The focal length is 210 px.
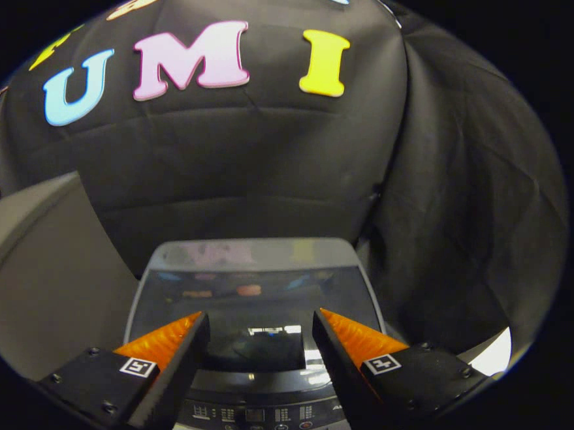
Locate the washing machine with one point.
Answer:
(147, 293)

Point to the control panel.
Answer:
(251,414)

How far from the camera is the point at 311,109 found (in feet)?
1.967

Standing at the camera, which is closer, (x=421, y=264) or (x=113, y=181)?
(x=113, y=181)

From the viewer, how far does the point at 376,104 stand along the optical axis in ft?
2.013

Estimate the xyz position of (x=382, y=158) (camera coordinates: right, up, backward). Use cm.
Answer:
(38.1, 25.7, -75.9)

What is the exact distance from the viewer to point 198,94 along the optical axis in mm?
494

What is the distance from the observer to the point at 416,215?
2.314 feet

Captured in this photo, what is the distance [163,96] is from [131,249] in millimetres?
727

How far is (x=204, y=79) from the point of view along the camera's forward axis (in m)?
0.466

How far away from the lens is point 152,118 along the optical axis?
1.621ft

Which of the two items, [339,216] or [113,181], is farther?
[339,216]

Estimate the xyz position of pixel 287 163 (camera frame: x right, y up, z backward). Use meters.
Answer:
(0.003, 0.198, -0.697)

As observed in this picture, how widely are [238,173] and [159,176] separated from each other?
27.0 cm

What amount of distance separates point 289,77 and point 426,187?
0.612 meters

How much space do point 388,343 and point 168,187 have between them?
2.445 feet

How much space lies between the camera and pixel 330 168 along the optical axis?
74.2cm

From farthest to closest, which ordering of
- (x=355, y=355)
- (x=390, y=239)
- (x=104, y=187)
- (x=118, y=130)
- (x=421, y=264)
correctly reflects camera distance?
(x=390, y=239) > (x=421, y=264) > (x=104, y=187) > (x=118, y=130) > (x=355, y=355)

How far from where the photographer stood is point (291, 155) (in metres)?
0.683
